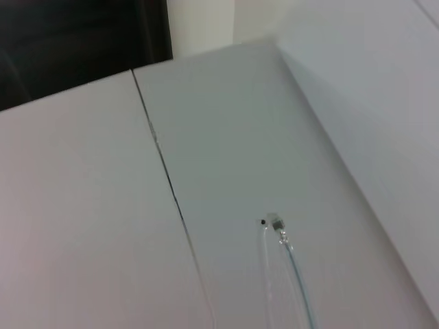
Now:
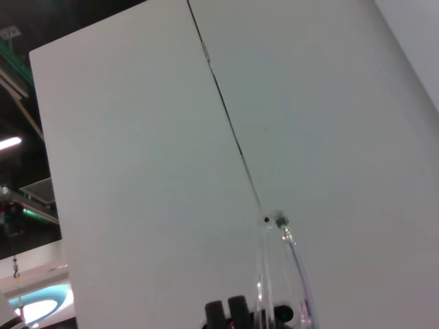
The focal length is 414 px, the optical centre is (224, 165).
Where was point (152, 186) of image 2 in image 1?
[93, 260]
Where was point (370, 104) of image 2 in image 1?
[304, 184]
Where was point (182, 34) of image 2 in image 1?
[132, 112]
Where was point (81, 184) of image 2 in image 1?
[18, 258]
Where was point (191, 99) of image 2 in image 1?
[138, 174]
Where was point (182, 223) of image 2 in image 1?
[122, 300]
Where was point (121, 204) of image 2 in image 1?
[59, 280]
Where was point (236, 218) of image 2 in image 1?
[178, 294]
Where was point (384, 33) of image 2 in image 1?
[315, 121]
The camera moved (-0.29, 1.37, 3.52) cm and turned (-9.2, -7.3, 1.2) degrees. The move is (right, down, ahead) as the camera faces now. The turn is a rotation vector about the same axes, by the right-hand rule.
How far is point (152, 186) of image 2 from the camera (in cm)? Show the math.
Match in image 1: (93, 260)
Lens distortion: small
Corrected for the turn = (93, 260) rotated by (9.2, 7.3, -1.2) degrees = (153, 192)
Disparity in y = 192 − 186 = 6 px, too small to triangulate
Depth ≈ 80.9 cm
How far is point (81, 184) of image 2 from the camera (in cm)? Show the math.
Match in image 1: (18, 258)
Lens distortion: small
Corrected for the turn = (18, 258) rotated by (9.2, 7.3, -1.2) degrees = (85, 190)
Disparity in y = 190 − 184 = 6 px, too small to triangulate
Depth ≈ 84.5 cm
